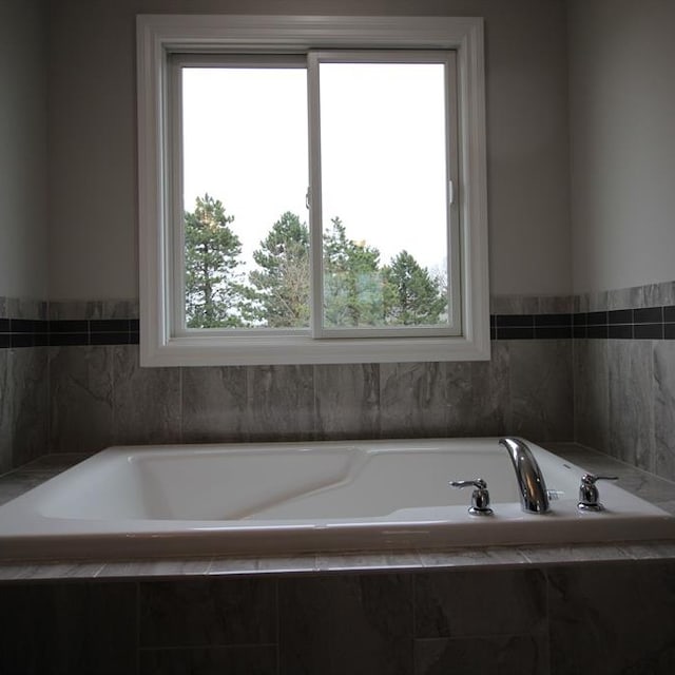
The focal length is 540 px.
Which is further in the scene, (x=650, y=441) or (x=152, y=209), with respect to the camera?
(x=152, y=209)

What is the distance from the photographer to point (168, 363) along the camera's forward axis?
2.17 m

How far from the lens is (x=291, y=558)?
3.76 feet

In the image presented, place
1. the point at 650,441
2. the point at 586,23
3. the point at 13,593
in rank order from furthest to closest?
1. the point at 586,23
2. the point at 650,441
3. the point at 13,593

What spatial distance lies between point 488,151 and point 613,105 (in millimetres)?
479

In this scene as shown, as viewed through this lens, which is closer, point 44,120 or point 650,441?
point 650,441

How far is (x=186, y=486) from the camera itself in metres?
1.96

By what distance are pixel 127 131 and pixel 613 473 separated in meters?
2.21

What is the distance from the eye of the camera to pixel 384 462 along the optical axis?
1996 millimetres

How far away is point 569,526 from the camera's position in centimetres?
120

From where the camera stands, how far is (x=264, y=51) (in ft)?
7.52

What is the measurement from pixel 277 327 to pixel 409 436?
0.72 m

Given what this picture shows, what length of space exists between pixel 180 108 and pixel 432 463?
5.85 ft

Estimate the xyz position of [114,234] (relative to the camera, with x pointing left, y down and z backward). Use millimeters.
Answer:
(900, -415, -2189)

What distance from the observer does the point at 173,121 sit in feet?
7.54

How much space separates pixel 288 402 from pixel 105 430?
0.74 m

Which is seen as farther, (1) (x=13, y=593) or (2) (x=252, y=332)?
(2) (x=252, y=332)

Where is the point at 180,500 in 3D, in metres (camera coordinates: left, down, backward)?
(0.56, 0.59, -1.95)

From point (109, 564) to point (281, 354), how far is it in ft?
3.79

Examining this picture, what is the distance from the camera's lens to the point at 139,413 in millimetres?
2178

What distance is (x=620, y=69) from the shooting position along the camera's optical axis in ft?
6.19

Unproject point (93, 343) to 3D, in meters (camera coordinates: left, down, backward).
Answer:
(0.98, 0.02, -2.18)

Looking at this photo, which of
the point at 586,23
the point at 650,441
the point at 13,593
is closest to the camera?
the point at 13,593
